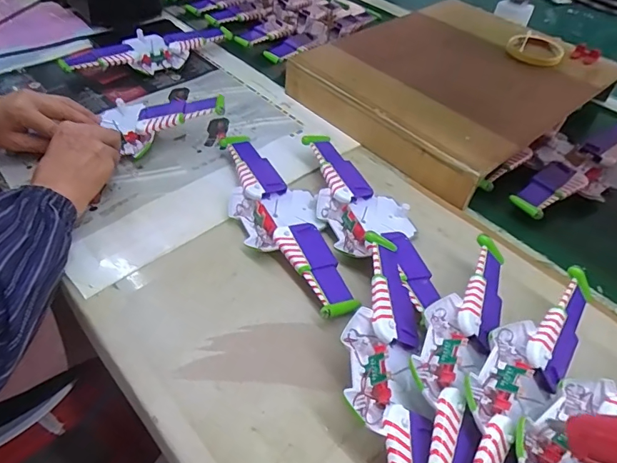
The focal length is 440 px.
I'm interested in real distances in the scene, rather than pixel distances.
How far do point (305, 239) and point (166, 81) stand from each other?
442 mm

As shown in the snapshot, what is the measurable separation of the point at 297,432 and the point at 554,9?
119.0cm

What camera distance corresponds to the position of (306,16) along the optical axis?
91.3cm

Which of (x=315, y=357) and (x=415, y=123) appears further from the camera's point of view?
(x=415, y=123)

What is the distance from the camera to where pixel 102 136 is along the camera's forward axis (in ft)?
1.76

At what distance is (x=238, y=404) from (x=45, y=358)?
0.31 m

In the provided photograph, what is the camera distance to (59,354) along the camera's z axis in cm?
55.6

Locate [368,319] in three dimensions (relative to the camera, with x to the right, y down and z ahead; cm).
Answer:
(5.3, 7.8, 39.6)

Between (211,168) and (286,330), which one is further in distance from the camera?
(211,168)

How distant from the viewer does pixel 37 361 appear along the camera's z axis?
534 mm

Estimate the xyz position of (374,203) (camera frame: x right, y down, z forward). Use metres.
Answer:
(0.081, -0.035, 0.552)

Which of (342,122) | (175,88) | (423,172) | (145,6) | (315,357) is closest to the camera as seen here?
(315,357)

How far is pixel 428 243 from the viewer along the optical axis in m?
0.54

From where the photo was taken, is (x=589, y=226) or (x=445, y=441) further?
(x=589, y=226)

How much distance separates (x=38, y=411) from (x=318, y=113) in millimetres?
580

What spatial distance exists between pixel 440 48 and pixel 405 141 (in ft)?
0.96

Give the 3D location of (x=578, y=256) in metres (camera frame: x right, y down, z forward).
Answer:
(0.382, 0.035, 0.647)

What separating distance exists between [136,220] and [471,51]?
0.62 m

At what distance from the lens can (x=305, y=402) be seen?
39.7 cm

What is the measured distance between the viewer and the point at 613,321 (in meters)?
0.48

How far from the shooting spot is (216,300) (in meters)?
0.46

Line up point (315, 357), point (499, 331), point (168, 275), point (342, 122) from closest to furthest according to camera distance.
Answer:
point (499, 331) < point (315, 357) < point (168, 275) < point (342, 122)

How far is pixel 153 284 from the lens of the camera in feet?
1.52
